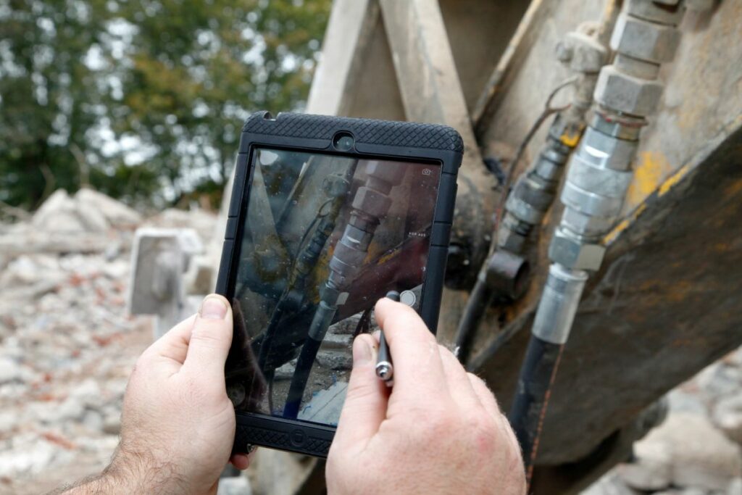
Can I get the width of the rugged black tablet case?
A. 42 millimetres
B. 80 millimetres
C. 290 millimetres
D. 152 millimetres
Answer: D.
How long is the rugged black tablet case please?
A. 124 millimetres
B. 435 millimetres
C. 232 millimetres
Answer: C.
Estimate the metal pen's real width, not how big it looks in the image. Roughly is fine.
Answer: 8 millimetres.
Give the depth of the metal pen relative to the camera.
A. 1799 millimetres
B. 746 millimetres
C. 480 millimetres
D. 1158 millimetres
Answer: B.
